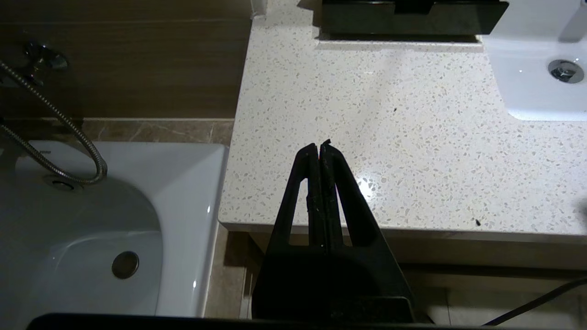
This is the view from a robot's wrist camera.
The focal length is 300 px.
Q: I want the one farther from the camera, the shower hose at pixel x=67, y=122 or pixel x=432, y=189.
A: Probably the shower hose at pixel x=67, y=122.
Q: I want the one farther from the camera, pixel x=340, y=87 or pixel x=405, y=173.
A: Probably pixel x=340, y=87.
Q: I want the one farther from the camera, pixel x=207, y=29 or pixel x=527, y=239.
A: Probably pixel x=207, y=29.
